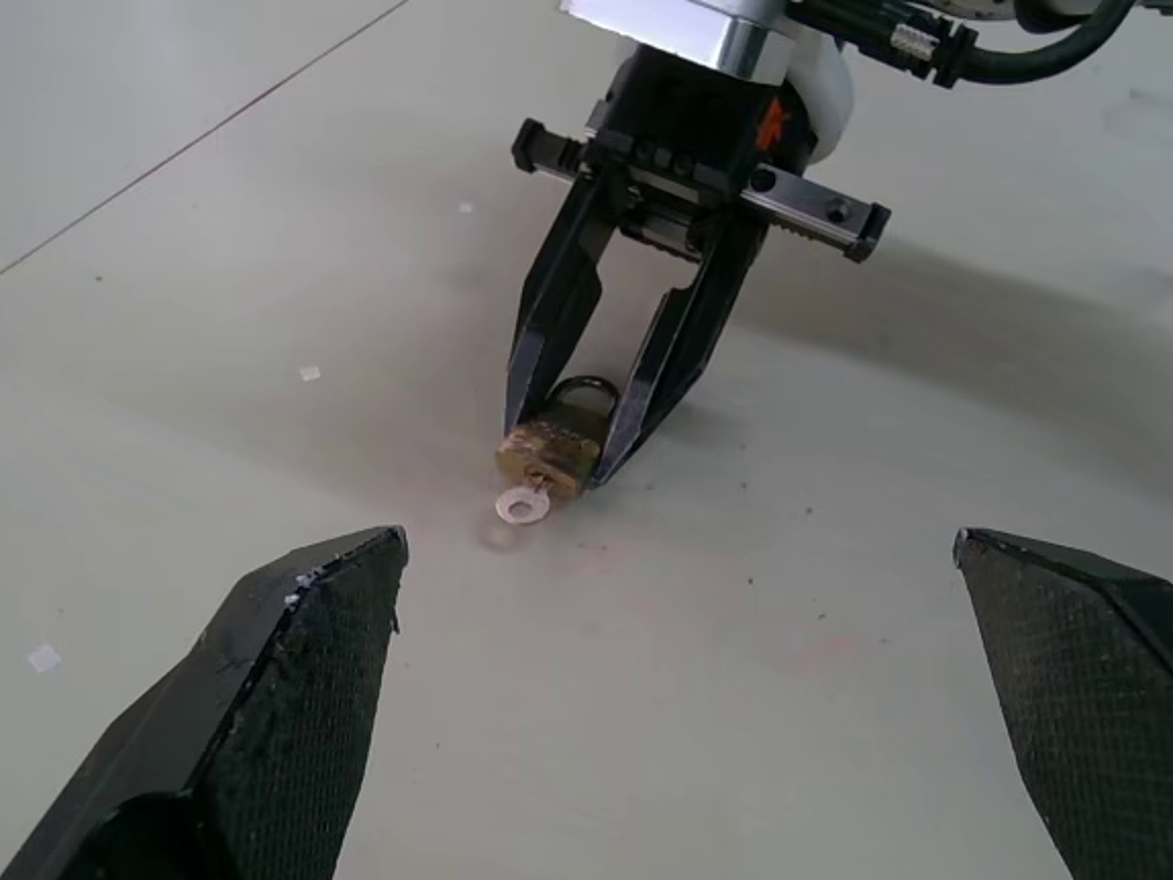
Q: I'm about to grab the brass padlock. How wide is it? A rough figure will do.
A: 2 cm
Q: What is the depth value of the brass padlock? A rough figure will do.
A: 20 cm
